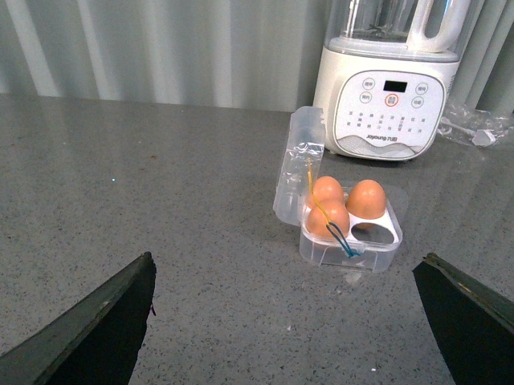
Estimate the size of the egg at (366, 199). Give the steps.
Physical size: about 4.1 cm
Edges: (347, 199), (386, 199)
Size in the image = 386 - 347 = 39 px
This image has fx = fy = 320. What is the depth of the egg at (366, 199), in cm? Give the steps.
Distance = focal length * physical size / size in the image = 320 * 4.1 / 39 = 33.6 cm
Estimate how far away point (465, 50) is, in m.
0.666
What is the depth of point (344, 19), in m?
0.522
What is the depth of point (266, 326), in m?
0.264
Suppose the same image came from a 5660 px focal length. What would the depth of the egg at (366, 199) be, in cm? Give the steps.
Distance = focal length * physical size / size in the image = 5660 * 4.1 / 39 = 595.0 cm
